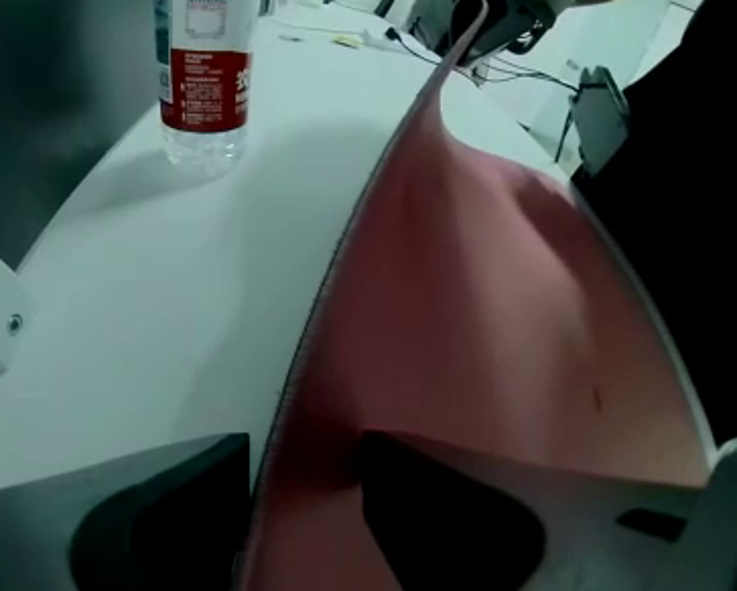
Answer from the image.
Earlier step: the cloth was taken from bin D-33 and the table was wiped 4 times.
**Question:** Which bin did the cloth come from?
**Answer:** The cloth came from bin D-33.

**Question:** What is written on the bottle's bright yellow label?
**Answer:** The bottle's label is mainly red rather than yellow, with white writing on it.

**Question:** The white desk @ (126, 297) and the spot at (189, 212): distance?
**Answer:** That's roughly 0.068 m.

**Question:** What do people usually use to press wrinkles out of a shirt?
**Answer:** A clothes iron

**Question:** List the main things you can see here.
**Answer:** Bottle, pink sheet of material, table, gripper jaws, cables, dark device

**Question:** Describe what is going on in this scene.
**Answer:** A gripper is holding the edge of a pink, flexible sheet that stretches away over a white surface. The far end of the sheet rises towards a dark mechanical object, which may be holding it too. A clear bottle stands to the left, and some cables lie in the background.

